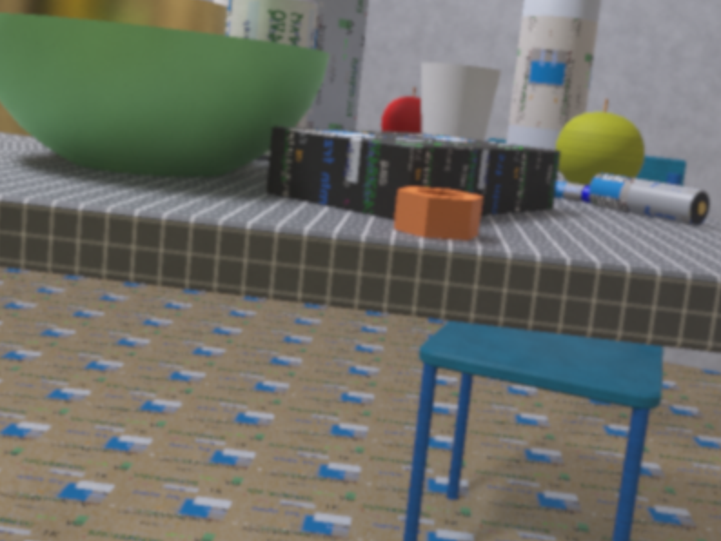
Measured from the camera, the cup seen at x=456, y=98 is 73.6 centimeters away.
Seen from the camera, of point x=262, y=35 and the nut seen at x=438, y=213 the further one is point x=262, y=35.
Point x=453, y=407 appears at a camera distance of 266.4 centimeters.
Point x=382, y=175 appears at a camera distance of 38.8 centimeters.
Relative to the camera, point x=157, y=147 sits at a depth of 43.3 centimeters.
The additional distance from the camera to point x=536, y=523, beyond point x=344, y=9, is 121.1 centimeters.
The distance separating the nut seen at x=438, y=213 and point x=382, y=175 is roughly 5.2 centimeters.
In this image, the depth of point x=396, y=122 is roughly 88.2 centimeters.
